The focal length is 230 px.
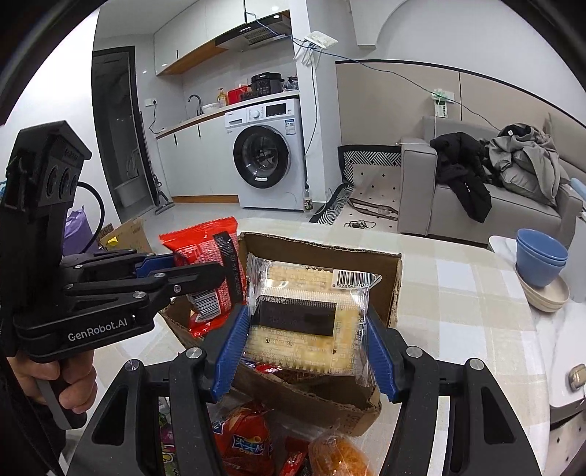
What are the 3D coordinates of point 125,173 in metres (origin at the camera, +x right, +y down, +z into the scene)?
(-2.805, -1.327, 2.551)

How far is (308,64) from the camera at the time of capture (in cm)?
114.1

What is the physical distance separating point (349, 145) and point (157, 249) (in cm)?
188.4

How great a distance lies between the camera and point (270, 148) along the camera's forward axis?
1.628 metres

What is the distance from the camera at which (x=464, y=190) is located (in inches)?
40.51

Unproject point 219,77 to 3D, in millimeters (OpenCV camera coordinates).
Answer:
(-947, -2026, 1815)

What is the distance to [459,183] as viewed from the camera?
3.404 feet

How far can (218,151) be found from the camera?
186.8 centimetres

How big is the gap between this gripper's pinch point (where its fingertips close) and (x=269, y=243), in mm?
182

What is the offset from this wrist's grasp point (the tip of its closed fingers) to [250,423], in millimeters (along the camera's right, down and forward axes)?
(-44, 98, 13)

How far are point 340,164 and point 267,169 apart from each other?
63.6 centimetres

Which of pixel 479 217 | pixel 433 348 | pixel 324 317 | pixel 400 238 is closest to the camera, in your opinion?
pixel 324 317

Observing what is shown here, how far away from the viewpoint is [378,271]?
0.243 meters

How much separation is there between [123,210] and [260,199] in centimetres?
262.9

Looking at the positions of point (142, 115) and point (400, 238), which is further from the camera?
point (142, 115)

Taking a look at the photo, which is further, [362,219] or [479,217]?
[362,219]

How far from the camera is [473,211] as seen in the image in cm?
104.4

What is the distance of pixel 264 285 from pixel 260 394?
13.7 cm

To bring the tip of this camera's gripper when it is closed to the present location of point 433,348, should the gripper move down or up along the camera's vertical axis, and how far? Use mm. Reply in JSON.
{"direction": "down", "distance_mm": 85}

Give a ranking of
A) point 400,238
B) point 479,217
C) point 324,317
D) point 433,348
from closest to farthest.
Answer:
point 324,317
point 433,348
point 400,238
point 479,217

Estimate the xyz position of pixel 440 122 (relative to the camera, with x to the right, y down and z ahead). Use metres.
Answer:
(1.026, -0.999, 1.225)

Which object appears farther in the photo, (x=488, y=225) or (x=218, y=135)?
(x=218, y=135)

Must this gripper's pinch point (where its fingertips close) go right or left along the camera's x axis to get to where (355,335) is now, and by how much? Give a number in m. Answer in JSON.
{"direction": "right", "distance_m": 0.025}

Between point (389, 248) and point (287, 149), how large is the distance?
1.360 m

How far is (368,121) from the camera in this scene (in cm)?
158.3

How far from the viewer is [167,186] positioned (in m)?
2.500

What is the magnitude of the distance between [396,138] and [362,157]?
35.0 cm
